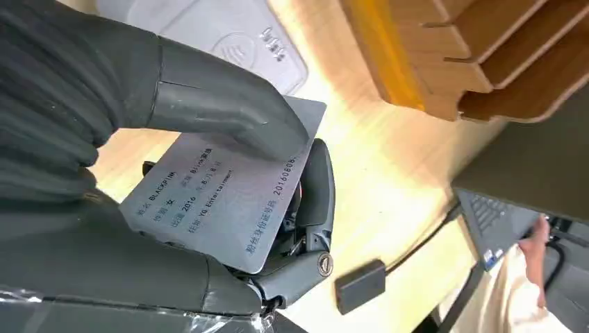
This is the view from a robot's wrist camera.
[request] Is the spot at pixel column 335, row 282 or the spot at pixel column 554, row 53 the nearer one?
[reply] spot at pixel column 554, row 53
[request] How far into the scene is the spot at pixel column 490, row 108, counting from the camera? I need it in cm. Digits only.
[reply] 22.5
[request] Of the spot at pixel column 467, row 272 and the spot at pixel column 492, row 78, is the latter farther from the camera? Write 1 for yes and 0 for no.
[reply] 0
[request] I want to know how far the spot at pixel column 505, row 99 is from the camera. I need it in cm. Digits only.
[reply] 22.0
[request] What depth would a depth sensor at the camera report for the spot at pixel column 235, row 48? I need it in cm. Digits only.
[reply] 20.7
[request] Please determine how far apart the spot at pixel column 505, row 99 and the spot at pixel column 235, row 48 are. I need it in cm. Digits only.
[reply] 20.0
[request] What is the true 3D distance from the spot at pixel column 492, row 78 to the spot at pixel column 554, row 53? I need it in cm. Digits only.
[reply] 5.7
